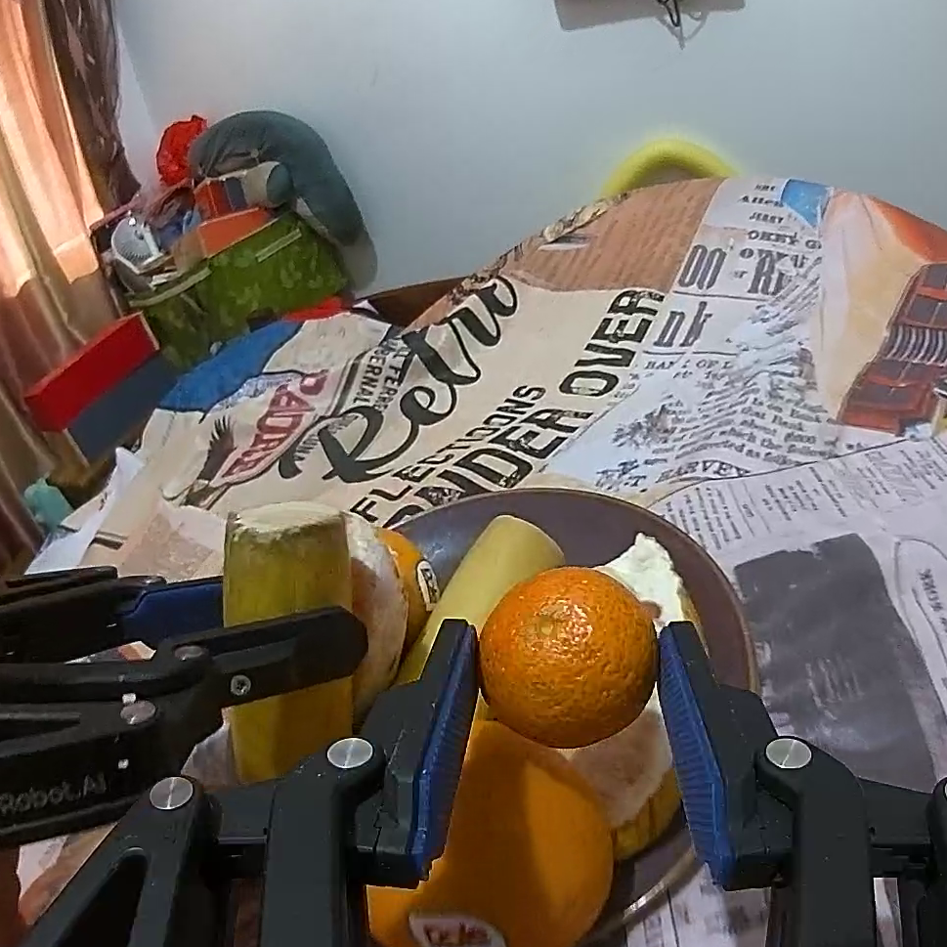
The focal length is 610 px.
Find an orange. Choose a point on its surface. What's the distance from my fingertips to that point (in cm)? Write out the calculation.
Where the fingertips would meet: pixel (567, 661), depth ≈ 12.9 cm
Orange: pixel (571, 641), depth ≈ 10.7 cm
Forward = object depth - fingertip depth = 10.7 - 12.9 = -2.2 cm
Right of the fingertips ≈ 0.1 cm
Down from the fingertips ≈ -1.0 cm
Total distance = sqrt(forward^2 + right^2 + down^2) = sqrt((-2.2)^2 + 0.1^2 + (-1.0)^2) = 2.4 cm
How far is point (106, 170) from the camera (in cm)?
135.0
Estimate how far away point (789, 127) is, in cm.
108.6
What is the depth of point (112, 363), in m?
0.887
